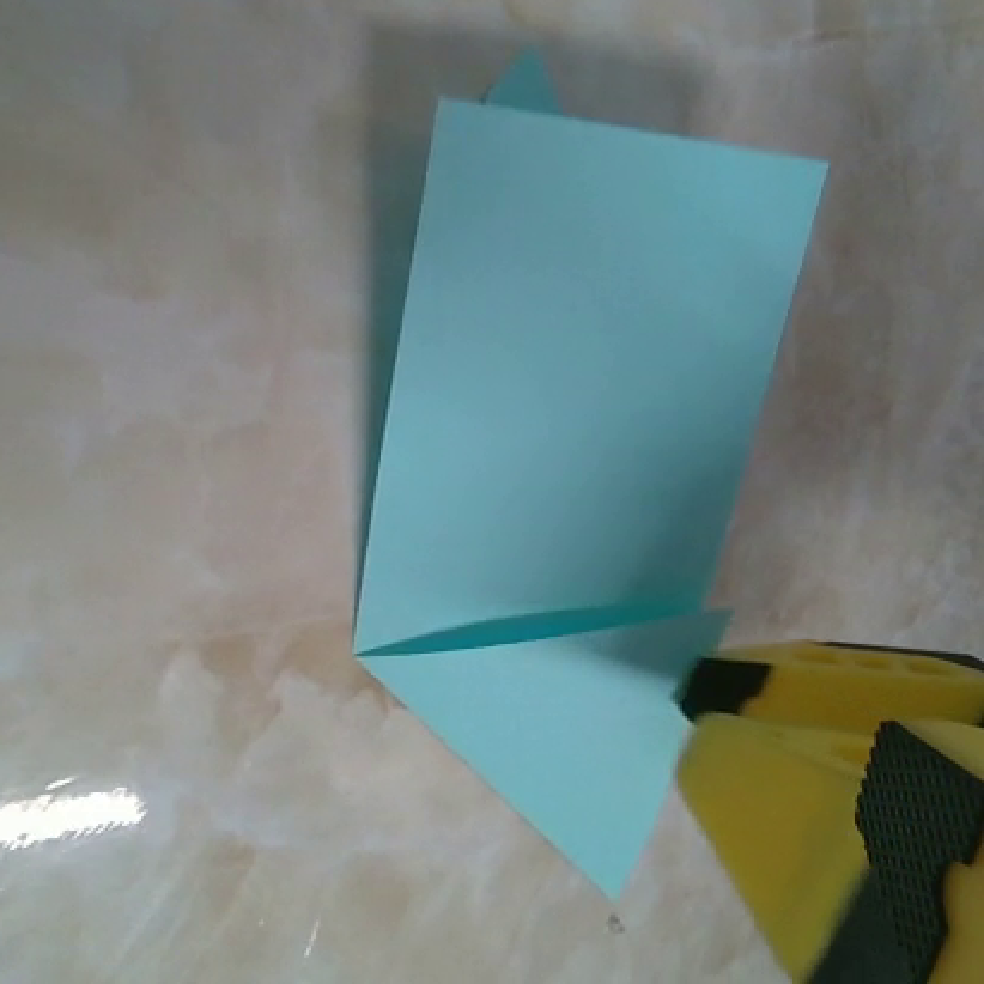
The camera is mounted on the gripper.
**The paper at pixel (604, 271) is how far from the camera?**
0.17 m

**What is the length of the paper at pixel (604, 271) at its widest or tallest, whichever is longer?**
0.13 m

